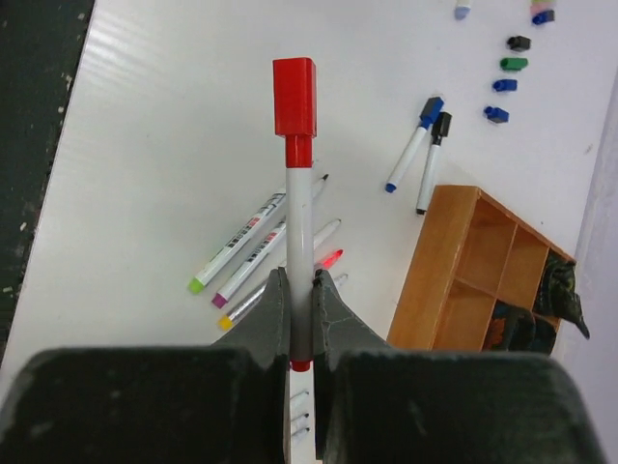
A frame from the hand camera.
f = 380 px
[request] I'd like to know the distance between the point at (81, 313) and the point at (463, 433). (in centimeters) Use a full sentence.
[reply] Taking depth into account, the point at (81, 313) and the point at (463, 433) are 24.9cm apart.
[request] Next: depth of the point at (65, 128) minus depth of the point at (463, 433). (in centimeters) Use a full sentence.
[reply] From the camera, the point at (65, 128) is more distant than the point at (463, 433) by 18.0cm.
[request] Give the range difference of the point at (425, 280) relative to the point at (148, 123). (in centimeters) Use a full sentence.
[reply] Subtracting the depth of the point at (148, 123) from that of the point at (425, 280) gives 13.0cm.
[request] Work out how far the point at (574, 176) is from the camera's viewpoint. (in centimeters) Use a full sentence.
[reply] The point at (574, 176) has a depth from the camera of 56.8cm.
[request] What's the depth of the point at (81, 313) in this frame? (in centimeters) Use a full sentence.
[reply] In this image, the depth of the point at (81, 313) is roughly 22.6cm.
